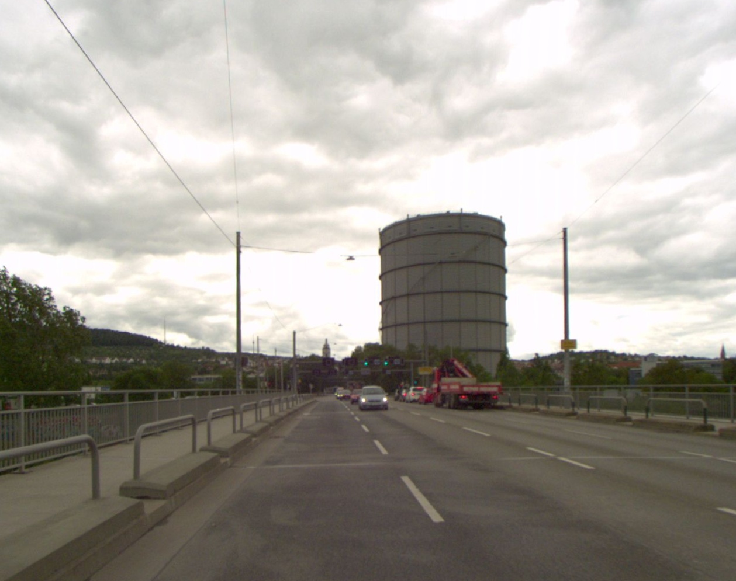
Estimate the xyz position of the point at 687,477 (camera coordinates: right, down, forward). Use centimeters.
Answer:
(518, 308, 869)

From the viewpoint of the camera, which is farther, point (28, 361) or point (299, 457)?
point (28, 361)

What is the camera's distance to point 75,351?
7385cm

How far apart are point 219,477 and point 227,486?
527 millimetres

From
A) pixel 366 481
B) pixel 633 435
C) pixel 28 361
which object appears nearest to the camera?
pixel 366 481

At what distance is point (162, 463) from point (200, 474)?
252cm

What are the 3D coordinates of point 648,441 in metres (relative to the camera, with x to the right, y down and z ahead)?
(7.26, 4.00, 14.00)

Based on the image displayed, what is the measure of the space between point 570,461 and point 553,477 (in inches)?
72.1

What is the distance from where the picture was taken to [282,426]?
20324 millimetres

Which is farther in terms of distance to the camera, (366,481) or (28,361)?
(28,361)

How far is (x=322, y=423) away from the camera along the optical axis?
75.2 feet

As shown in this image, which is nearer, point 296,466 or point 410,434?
point 296,466

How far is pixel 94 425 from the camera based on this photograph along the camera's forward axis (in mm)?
10579

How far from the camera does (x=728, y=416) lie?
18.7m

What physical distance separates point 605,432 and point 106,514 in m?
15.5

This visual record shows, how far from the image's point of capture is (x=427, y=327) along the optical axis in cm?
7969

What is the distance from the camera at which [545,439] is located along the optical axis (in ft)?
46.8

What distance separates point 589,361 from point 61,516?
273ft

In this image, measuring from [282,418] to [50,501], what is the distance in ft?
49.4

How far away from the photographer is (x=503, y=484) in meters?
8.06

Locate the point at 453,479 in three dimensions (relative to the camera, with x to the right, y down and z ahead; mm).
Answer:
(1399, 3157, 8581)

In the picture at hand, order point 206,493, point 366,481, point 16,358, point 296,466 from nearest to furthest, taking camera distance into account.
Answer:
point 206,493 < point 366,481 < point 296,466 < point 16,358

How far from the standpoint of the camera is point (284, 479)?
9.17 metres
